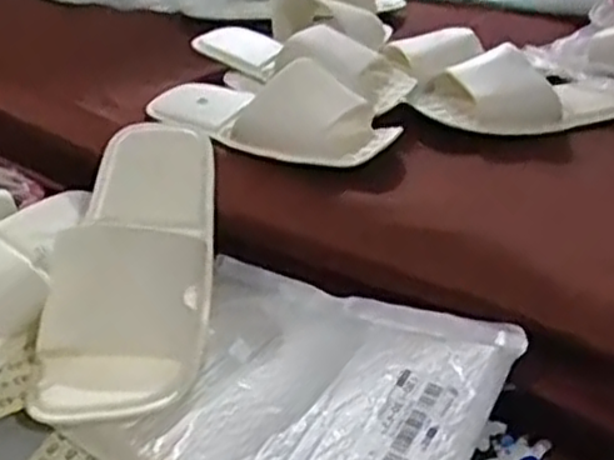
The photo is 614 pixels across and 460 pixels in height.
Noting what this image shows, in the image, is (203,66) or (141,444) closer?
(141,444)

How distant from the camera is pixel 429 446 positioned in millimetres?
513

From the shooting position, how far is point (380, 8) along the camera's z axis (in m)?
1.024

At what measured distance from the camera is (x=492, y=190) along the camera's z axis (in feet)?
2.219

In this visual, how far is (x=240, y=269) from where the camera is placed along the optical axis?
68.9 cm

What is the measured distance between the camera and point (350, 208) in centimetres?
66.5

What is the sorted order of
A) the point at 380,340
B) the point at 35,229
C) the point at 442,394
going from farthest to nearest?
1. the point at 35,229
2. the point at 380,340
3. the point at 442,394

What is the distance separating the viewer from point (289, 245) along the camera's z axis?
2.221ft

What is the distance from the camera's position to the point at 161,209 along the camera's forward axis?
0.665 meters

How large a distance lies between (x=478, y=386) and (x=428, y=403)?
3.3 cm

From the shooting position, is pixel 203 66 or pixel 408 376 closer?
pixel 408 376

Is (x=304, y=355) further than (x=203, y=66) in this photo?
No

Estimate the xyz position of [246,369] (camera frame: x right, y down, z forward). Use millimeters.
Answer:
(-42, 99, 594)

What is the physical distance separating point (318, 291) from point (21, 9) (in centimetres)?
58.7

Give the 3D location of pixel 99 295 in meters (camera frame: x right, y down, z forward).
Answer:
(-0.142, 0.045, 0.575)

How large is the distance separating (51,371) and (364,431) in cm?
21.6

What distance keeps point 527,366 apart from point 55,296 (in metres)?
0.321

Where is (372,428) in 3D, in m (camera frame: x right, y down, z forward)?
(0.041, 0.126, 0.536)

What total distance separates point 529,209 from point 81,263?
35.4cm

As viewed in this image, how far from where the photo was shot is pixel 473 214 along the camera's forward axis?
2.187 feet

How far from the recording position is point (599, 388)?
0.525 m

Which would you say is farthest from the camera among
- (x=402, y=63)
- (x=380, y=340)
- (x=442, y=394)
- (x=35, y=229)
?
(x=402, y=63)

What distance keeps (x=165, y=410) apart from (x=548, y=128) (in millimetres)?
440
